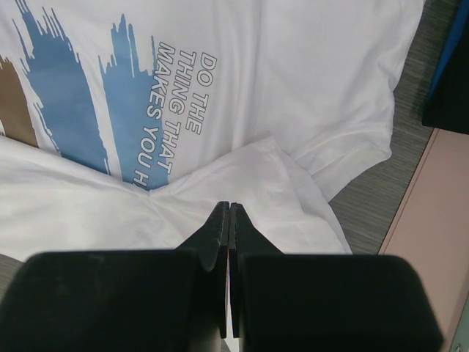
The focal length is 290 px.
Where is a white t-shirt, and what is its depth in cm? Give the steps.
Location: (143, 89)
Edges: (26, 99), (392, 99)
Apparent size = 392 - 26 = 366 px
True size ~ 28.5 cm
Depth = focal length * true size / apparent size = 290 * 28.5 / 366 = 22.6 cm
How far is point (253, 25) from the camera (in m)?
0.22
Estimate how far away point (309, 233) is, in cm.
22.5
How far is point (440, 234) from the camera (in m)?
0.24
